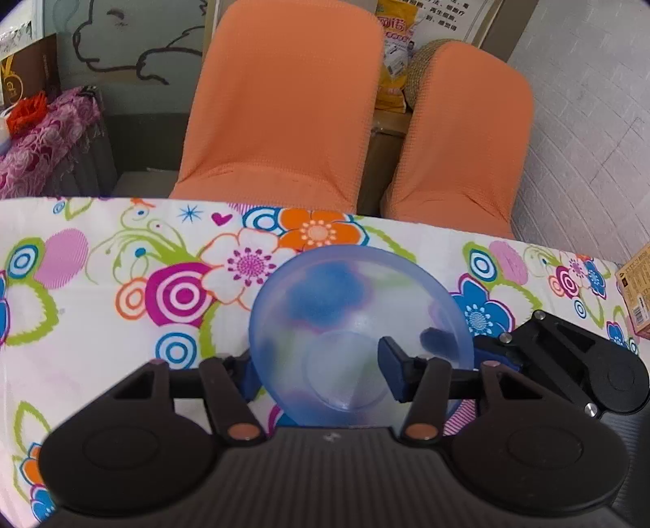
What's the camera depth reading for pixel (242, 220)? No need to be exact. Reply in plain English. Pixel (242, 220) sits about 0.22 metres away.
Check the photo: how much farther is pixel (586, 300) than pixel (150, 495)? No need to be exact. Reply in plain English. 0.26 metres farther.
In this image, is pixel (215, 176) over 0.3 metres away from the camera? Yes.
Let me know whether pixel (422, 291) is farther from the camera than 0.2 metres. No.
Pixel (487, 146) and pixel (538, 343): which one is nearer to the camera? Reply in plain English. I'd say pixel (538, 343).
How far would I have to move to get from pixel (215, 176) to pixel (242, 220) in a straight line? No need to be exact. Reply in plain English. Roughly 0.43 metres in a straight line.
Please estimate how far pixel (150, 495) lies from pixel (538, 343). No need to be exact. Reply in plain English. 0.18 metres or so.
